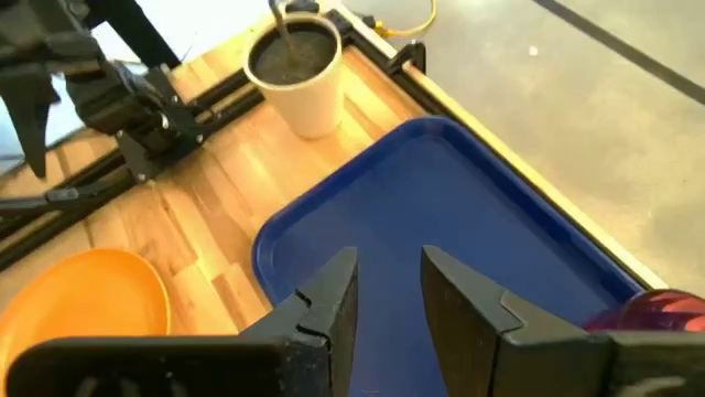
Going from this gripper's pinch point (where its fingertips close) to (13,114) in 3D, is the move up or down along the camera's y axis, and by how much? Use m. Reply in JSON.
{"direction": "up", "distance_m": 0.083}

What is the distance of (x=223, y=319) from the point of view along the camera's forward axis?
0.472m

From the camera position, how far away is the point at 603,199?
138.2 centimetres

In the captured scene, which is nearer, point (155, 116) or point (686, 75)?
point (155, 116)

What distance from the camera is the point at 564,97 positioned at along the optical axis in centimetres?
159.7

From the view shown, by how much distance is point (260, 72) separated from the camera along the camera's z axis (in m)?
0.485

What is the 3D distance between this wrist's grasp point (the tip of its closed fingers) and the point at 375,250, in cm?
37.8

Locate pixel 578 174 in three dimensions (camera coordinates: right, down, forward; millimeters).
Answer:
(885, -101, 1436)

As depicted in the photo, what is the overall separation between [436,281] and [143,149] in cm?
60.5

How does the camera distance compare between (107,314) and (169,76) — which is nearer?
(107,314)

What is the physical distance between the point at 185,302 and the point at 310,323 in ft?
1.639

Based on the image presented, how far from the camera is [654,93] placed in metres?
1.552

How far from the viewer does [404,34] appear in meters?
1.877

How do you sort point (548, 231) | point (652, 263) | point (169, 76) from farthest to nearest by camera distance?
1. point (652, 263)
2. point (169, 76)
3. point (548, 231)

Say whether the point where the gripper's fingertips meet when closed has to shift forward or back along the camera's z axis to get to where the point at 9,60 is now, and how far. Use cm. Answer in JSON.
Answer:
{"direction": "forward", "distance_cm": 16.1}

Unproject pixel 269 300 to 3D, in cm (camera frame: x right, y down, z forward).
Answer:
(-12.0, 13.3, 47.4)

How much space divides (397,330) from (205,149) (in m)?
0.416

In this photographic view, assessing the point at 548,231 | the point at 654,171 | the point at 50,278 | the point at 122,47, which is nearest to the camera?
the point at 548,231

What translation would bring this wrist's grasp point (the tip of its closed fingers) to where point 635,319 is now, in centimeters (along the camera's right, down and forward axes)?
(19.8, 7.2, 16.0)

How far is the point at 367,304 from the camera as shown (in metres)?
0.455

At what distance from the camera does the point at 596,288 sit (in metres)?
0.427

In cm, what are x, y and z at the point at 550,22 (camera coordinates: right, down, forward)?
(96.2, -89.5, 179.2)

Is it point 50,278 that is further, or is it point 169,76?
point 169,76

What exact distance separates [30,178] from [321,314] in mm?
784

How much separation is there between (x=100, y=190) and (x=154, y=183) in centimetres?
7.8

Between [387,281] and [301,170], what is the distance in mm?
215

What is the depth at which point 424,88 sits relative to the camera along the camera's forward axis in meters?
0.570
